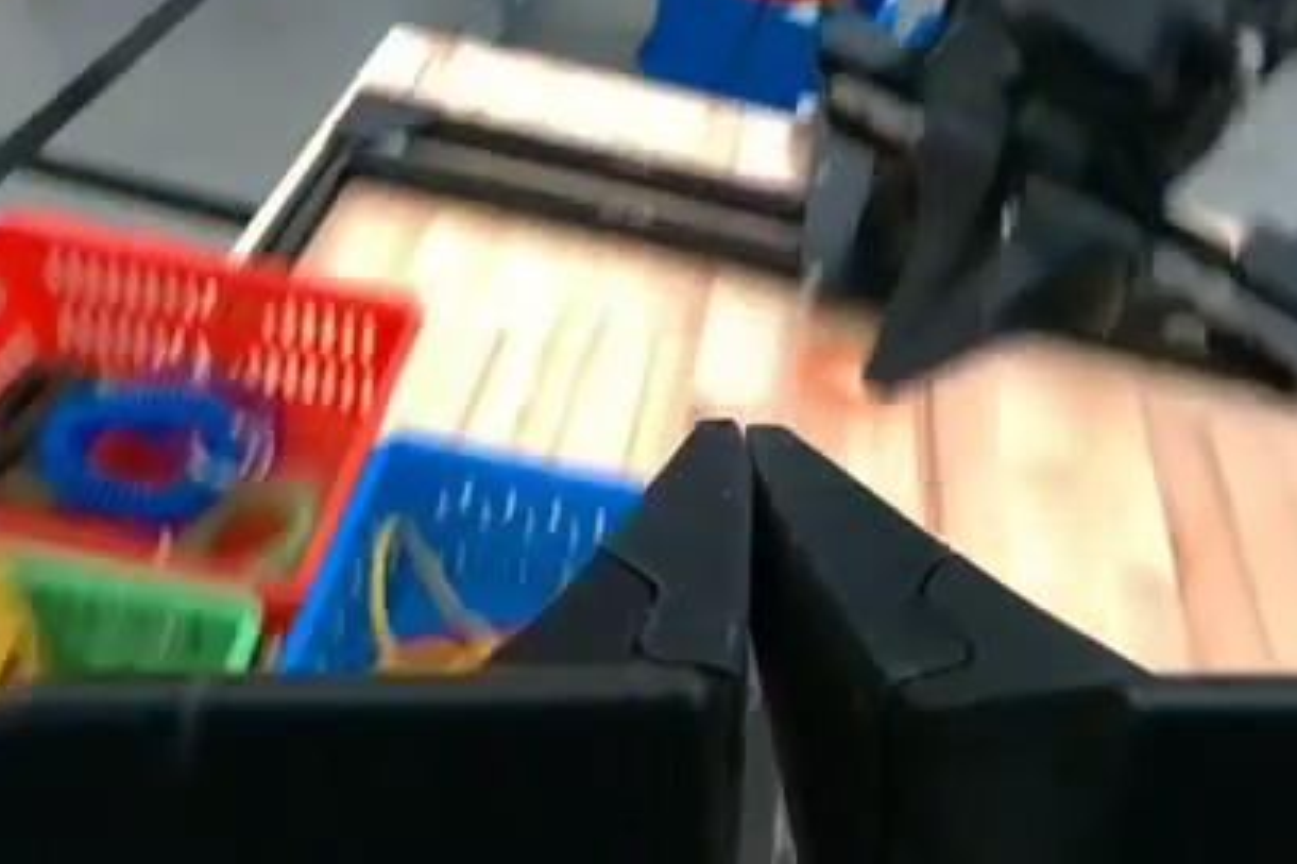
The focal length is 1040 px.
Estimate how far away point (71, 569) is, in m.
0.26
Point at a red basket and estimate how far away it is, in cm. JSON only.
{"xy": [58, 291], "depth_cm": 35.1}
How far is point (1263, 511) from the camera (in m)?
0.60
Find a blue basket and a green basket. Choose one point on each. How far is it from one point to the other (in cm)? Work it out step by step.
Blue basket: at (511, 514), depth ~ 31.3 cm
Green basket: at (129, 623), depth ~ 26.4 cm
Offset in the image plane ~ 9.4 cm
Depth offset = 31.3 - 26.4 = 4.9 cm
Distance = sqrt(offset in the image plane**2 + depth offset**2) = sqrt(9.4**2 + 4.9**2) = 10.6 cm
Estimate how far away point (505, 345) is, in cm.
60.3
